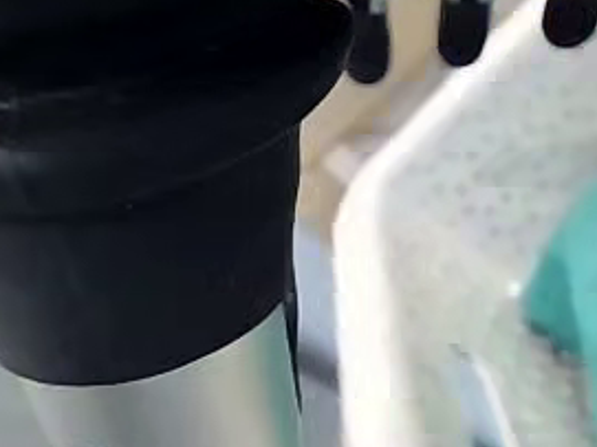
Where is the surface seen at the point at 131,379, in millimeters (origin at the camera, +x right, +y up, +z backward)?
(-16, -15, -72)

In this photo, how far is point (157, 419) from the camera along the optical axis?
7.6 centimetres

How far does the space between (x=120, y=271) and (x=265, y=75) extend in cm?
2.2

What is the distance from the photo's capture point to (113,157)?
0.178 feet

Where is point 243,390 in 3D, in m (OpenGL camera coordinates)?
(-0.005, -0.018, -0.077)

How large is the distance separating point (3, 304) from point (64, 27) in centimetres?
2.9

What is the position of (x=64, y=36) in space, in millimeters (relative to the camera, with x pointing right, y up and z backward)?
(-16, 13, -50)

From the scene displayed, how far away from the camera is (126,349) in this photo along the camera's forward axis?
69mm

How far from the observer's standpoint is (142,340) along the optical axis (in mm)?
69

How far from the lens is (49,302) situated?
0.214 feet

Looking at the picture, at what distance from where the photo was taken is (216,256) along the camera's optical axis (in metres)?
0.066

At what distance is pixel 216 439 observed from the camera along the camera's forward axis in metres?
0.080

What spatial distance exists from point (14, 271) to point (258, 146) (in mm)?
23

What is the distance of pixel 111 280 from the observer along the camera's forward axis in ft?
0.210

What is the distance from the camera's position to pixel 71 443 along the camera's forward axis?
3.14 inches
